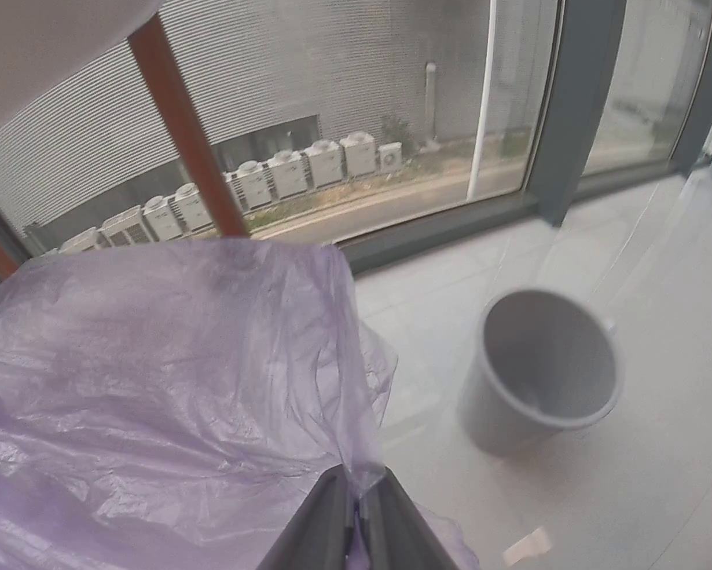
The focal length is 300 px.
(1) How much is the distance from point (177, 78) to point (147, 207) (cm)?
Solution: 49.0 cm
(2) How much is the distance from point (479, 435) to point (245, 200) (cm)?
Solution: 69.9 cm
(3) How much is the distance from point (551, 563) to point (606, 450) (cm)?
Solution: 25.3 cm
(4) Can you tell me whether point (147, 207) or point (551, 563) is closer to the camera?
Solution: point (551, 563)
